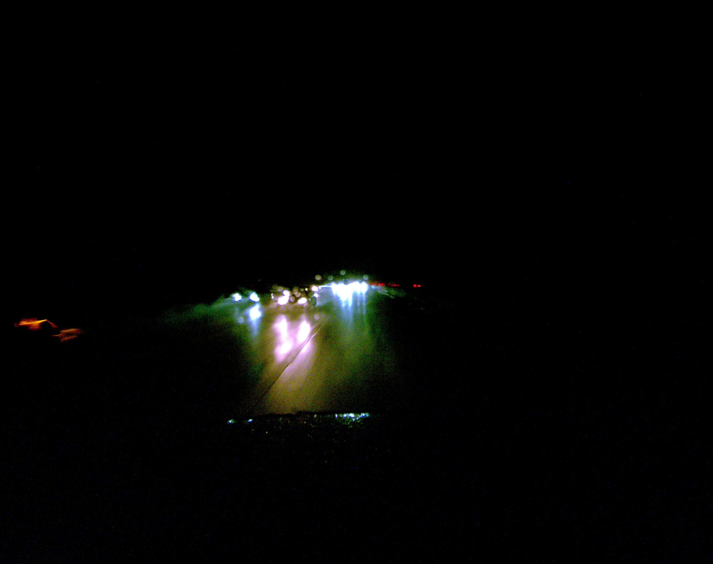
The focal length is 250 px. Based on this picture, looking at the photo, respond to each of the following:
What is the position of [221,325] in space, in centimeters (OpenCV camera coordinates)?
(-596, 175, 1093)

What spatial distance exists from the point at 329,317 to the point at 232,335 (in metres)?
4.75

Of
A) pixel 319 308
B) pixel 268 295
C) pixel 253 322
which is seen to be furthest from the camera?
pixel 268 295

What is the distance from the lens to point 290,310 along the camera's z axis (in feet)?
46.8

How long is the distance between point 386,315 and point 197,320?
9492mm

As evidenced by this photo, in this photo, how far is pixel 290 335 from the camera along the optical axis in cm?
818

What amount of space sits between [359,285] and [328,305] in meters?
55.0

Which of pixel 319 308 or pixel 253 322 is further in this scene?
pixel 319 308

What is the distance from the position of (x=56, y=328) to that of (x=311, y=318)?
796 cm

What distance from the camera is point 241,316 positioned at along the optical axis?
45.2 feet

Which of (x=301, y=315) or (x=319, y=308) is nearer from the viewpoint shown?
(x=301, y=315)

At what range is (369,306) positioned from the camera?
54.3ft

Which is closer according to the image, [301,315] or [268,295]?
[301,315]

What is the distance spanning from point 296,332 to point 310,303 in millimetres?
6341

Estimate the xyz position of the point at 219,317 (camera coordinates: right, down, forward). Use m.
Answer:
(-7.48, 1.79, 13.56)

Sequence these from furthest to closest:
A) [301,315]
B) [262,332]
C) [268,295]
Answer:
[268,295] → [301,315] → [262,332]

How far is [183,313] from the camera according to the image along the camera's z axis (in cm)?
1615

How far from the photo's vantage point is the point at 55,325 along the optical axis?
16.4 ft

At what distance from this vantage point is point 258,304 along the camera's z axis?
69.1 ft

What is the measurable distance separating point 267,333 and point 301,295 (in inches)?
232

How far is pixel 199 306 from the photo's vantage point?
22.0 metres

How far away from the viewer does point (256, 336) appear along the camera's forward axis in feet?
27.4

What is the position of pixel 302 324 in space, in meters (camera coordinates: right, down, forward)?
(-2.28, 1.64, 10.28)
